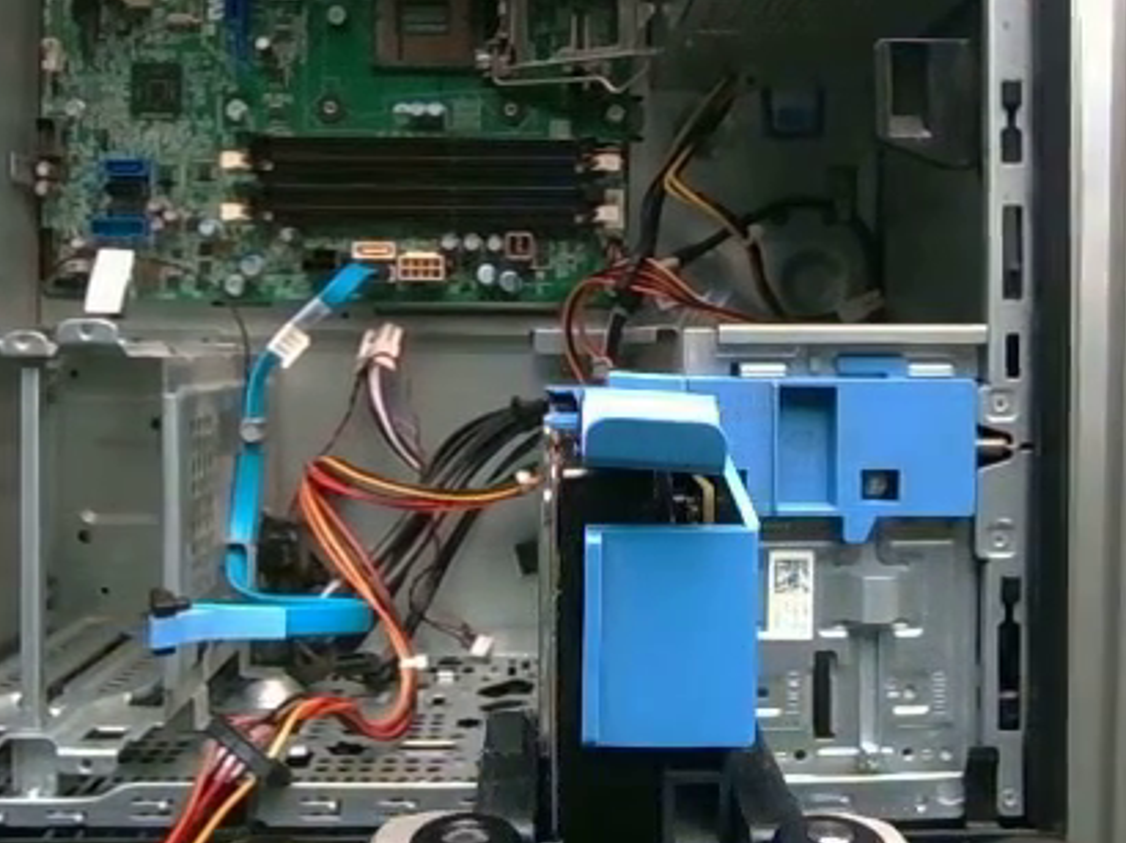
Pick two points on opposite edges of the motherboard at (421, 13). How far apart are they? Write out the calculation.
Real span ≈ 24.7 cm
Edge pixels: (47, 2), (646, 21)
Span in the image = √((646 − 47)² + (21 − 2)²) = 599 px
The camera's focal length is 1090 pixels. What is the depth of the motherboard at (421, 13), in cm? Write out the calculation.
Distance = focal length × real span ÷ span in the image = 1090 × 24.7 ÷ 599 = 44.9 cm
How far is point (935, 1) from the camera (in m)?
0.340
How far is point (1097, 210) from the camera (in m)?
0.478
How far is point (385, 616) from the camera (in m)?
0.385
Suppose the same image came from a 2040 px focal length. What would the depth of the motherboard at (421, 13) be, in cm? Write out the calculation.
Distance = focal length × real span ÷ span in the image = 2040 × 24.7 ÷ 599 = 84.1 cm
